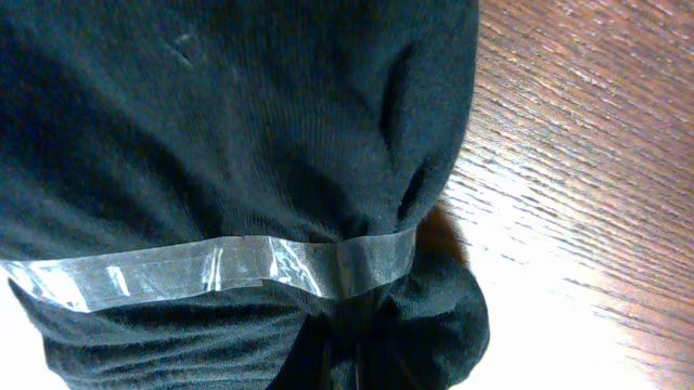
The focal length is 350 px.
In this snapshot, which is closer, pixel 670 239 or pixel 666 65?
pixel 666 65

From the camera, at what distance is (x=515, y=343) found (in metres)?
0.136

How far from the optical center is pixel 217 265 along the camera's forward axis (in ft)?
0.292

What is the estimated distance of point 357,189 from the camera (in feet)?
0.257

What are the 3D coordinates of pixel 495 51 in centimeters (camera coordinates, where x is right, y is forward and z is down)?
(3.1, 7.5, -3.1)

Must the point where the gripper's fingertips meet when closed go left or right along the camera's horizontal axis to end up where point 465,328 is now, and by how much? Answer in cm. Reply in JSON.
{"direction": "right", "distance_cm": 3.7}

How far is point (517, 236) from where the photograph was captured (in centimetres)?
10.4

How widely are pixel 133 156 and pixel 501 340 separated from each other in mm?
137

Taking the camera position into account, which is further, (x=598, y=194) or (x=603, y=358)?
(x=603, y=358)

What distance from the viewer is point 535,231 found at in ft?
0.338

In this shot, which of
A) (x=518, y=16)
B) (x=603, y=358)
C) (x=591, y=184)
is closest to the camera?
(x=518, y=16)

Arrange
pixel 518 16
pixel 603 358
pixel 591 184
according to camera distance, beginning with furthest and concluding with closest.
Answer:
pixel 603 358 → pixel 591 184 → pixel 518 16

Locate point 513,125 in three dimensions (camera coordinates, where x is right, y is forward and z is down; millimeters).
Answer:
(40, 84, -17)

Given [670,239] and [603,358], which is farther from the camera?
[603,358]

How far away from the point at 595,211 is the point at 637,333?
0.065 m

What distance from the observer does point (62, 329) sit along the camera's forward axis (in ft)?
0.319

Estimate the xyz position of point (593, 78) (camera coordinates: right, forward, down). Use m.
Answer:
(0.054, 0.077, -0.026)

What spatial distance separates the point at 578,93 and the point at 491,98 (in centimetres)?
1.9

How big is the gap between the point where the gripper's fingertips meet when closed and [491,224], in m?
0.050

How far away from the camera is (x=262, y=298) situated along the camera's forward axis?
0.309 ft

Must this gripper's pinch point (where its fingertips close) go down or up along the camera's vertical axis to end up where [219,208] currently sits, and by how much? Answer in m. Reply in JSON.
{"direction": "up", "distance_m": 0.031}

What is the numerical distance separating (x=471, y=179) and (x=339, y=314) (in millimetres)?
49

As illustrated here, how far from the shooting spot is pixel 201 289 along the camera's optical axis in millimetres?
92

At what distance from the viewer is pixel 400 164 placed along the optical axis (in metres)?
0.079

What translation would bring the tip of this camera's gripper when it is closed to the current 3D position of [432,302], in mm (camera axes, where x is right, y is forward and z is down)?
(25, 6, -3)

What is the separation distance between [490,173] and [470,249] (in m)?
0.028

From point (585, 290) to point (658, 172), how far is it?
0.046 m
